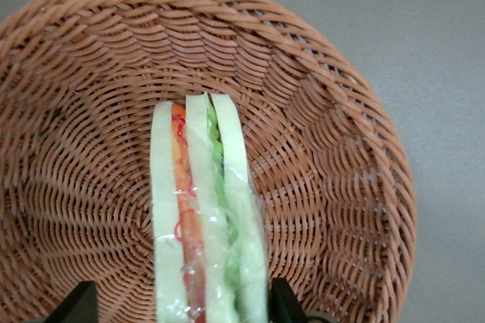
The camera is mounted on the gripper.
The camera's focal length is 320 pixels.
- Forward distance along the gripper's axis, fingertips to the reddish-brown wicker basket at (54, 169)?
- 6.7 cm
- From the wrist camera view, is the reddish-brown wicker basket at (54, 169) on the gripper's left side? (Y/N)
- Y
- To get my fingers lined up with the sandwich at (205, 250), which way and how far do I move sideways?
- right by 0.3 cm
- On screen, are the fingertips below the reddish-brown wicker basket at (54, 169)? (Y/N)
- Y
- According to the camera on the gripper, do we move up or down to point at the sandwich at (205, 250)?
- up
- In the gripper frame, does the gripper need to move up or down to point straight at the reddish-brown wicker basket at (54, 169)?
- up
